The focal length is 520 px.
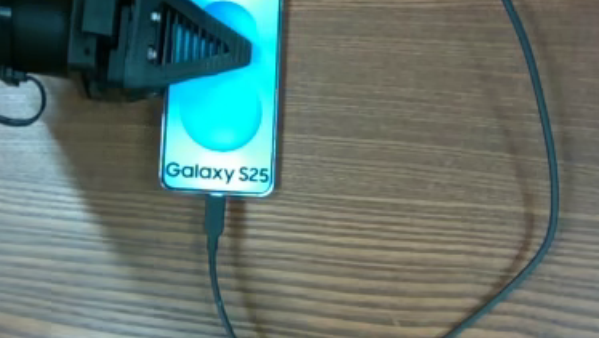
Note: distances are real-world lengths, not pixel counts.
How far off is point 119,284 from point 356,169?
17.3 cm

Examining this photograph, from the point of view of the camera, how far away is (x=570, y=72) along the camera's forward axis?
313mm

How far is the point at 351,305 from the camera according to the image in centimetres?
31.5

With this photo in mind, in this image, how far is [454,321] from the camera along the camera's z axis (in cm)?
30.6

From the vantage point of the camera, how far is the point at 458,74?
321 millimetres

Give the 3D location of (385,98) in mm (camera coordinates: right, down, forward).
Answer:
(51, -42, 325)

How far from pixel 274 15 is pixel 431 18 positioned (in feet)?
0.313

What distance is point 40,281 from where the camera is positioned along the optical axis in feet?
1.124

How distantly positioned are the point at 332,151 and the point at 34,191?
0.689 feet

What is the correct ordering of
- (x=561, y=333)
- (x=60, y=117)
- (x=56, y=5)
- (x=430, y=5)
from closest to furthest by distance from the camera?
(x=56, y=5) → (x=561, y=333) → (x=430, y=5) → (x=60, y=117)

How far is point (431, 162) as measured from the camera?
31.8 centimetres

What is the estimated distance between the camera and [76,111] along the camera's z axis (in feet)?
1.157

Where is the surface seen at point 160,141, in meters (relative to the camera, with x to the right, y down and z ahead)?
(-0.093, -0.018, 0.342)

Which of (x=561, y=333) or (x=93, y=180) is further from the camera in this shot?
(x=93, y=180)

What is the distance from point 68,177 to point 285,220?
15.6cm

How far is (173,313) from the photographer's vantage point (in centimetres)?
32.8

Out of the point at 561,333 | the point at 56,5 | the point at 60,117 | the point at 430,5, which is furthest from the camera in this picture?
the point at 60,117

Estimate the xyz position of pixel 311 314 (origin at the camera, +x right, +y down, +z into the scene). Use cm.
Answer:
(0.7, 9.0, 31.7)

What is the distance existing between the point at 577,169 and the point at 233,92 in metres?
0.203

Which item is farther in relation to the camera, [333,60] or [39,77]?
[39,77]

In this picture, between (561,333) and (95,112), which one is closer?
(561,333)

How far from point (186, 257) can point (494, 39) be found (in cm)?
23.0

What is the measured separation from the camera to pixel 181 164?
313 millimetres
